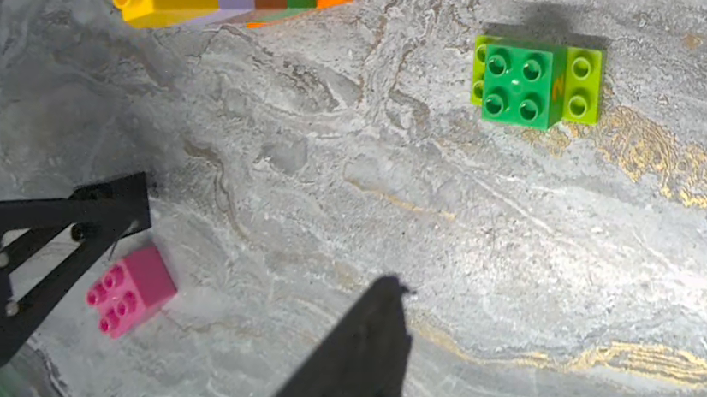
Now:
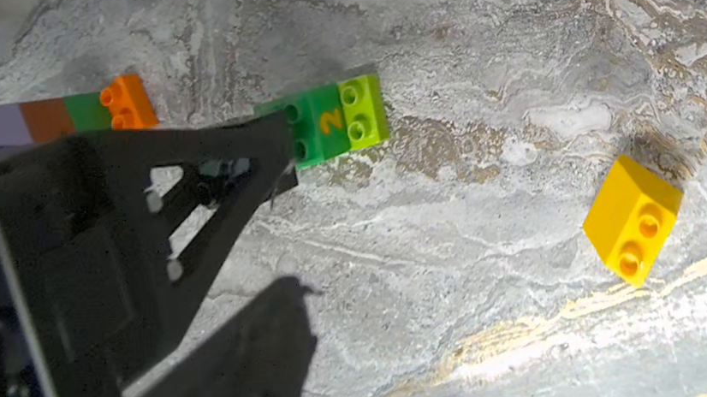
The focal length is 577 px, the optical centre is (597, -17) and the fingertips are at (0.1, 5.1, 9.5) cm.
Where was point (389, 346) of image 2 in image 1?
[534, 315]
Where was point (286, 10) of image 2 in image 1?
out of view
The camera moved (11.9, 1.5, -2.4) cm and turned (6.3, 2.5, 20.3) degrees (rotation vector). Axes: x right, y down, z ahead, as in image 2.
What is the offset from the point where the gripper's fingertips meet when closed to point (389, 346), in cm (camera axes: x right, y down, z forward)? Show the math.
Match in image 1: (534, 315)
Lens distortion: small
With the camera's turn undone = (534, 315) rotated by (-6.3, -2.5, -20.3) degrees = (643, 411)
Parallax in x = 643 - 389 = 254 px
Pixels from centre = 643 - 597 = 46 px
Depth = (focal length * move right - pixels from centre * move ahead) / parallax = (577 * 11.9 - 46 * (-2.4)) / 254 = (6866.3 - (-110.4)) / 254 = 6976.7 / 254 = 27.5 cm
Right of the camera ≈ -9.9 cm
Down from the camera ≈ 16.2 cm
From the fingertips = (right, down, depth) - fingertips = (-9.9, 16.2, 27.5) - (0.1, 5.1, 9.5) = (-10.0, 11.1, 18.0) cm
Between the fingers? no
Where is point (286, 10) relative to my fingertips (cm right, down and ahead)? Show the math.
Match in image 1: out of view, so can't triangulate
Estimated depth ≈ 30.5 cm
Right of the camera = (x - centre x) * depth / focal length = (286 - 597) * 30.5 / 577 = -16.4 cm
Down from the camera = (y - centre y) * depth / focal length = (10 - (-17)) * 30.5 / 577 = 1.4 cm
From the fingertips = (right, down, depth) - fingertips = (-16.4, 1.4, 30.5) - (0.1, 5.1, 9.5) = (-16.5, -3.7, 21.0) cm
Between the fingers? no
